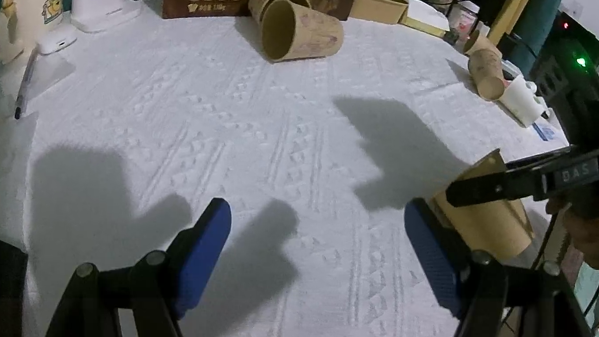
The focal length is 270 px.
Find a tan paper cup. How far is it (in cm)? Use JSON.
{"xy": [296, 32], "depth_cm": 27.3}
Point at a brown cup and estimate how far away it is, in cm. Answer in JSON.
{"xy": [485, 63], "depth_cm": 41.8}
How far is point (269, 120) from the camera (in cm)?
24.0
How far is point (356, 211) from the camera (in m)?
0.20
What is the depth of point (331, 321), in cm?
13.1
